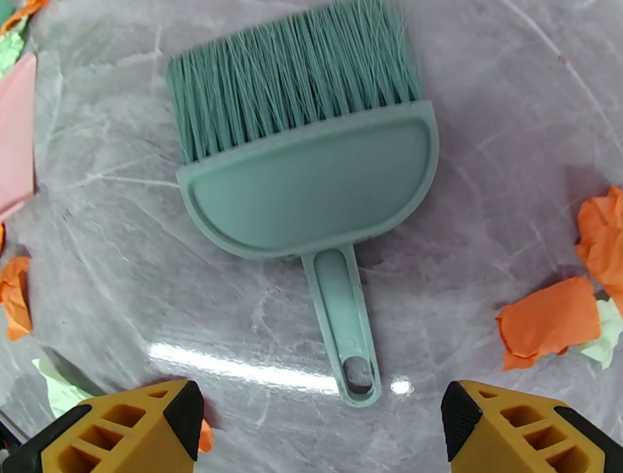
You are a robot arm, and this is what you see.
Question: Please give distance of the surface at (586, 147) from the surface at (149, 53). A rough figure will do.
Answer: 256 millimeters

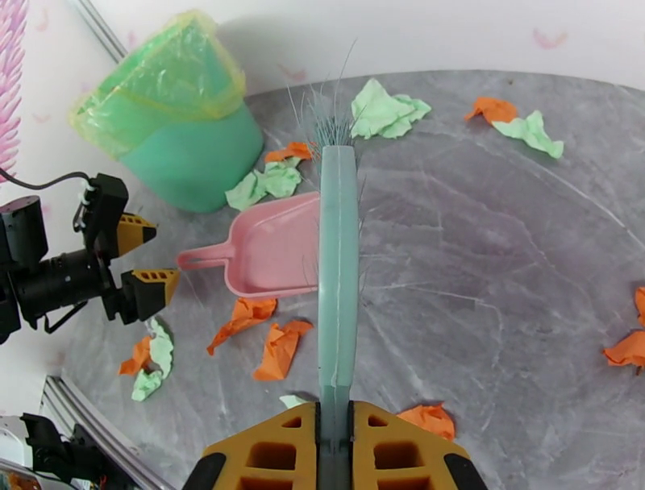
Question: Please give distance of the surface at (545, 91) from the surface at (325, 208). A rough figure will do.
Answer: 529 millimeters

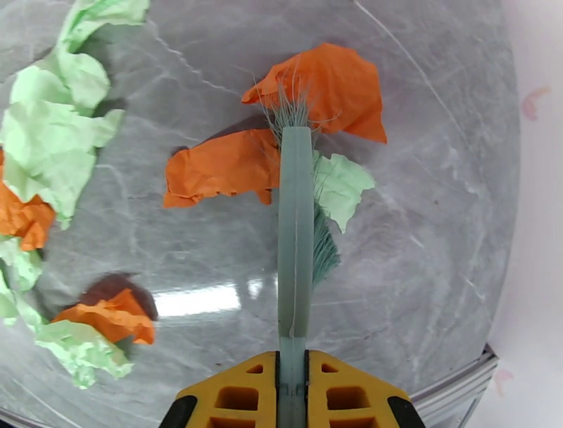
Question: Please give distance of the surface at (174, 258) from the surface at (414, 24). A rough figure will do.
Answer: 246 millimeters

